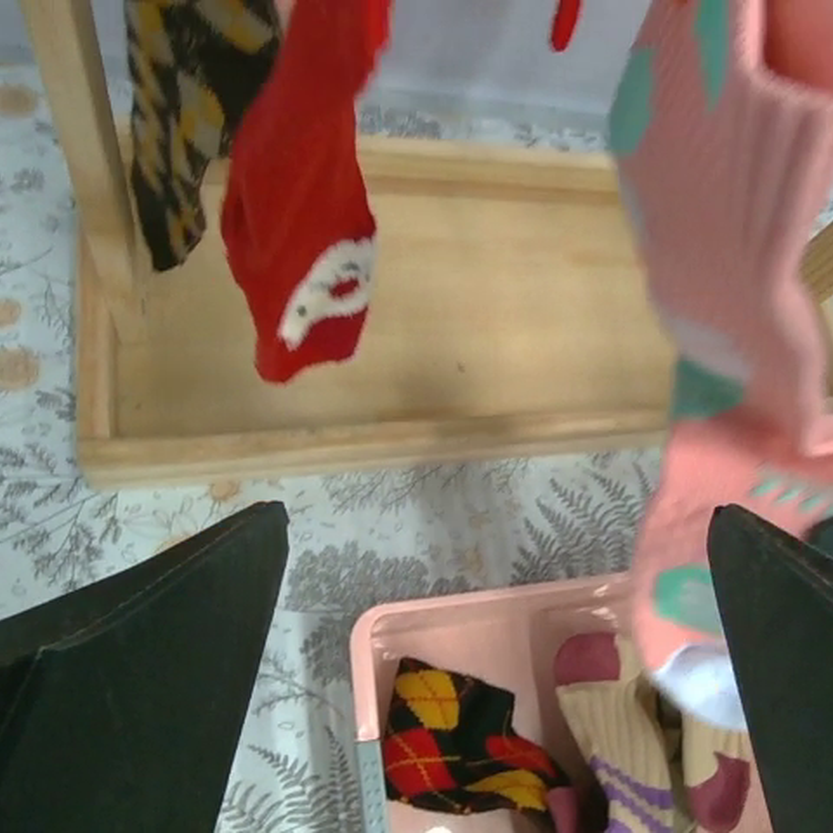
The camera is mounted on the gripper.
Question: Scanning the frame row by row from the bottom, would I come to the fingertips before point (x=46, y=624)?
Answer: No

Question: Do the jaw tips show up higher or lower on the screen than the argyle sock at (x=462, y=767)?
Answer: Higher

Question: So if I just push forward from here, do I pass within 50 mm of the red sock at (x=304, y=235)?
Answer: No

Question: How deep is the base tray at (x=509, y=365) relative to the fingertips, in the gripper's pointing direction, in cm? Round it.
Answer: 31 cm

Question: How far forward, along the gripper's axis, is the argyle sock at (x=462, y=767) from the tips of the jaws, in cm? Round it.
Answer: 4 cm

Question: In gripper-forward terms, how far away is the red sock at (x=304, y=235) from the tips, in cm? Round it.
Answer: 11 cm

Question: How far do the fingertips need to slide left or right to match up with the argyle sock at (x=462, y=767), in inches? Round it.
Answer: Left by 1 in

